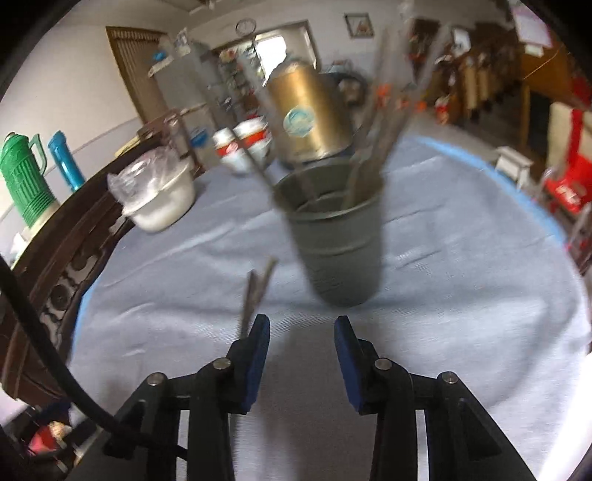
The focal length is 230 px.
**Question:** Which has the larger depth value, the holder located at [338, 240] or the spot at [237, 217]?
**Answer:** the spot at [237, 217]

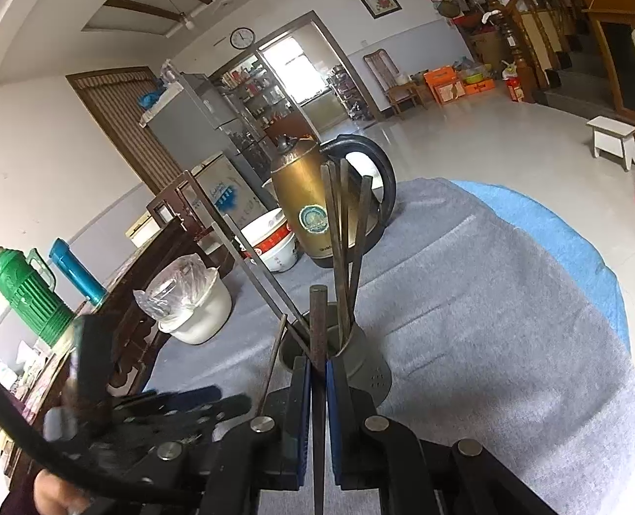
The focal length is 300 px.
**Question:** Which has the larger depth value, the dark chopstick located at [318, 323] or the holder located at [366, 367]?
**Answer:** the holder

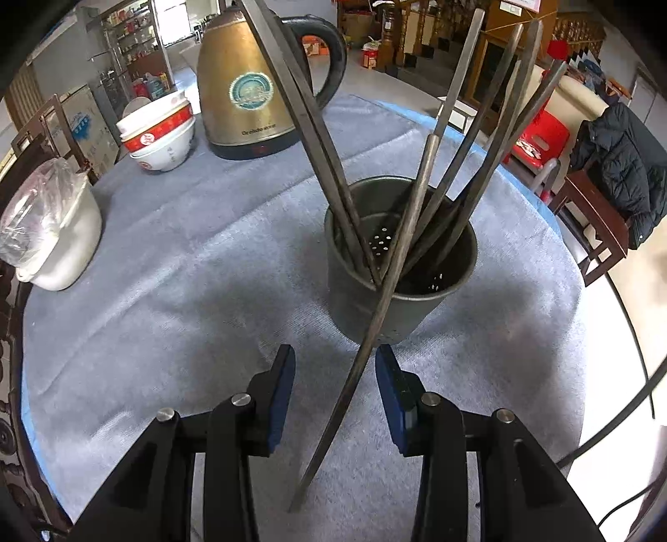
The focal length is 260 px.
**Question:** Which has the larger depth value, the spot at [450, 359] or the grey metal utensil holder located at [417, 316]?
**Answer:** the spot at [450, 359]

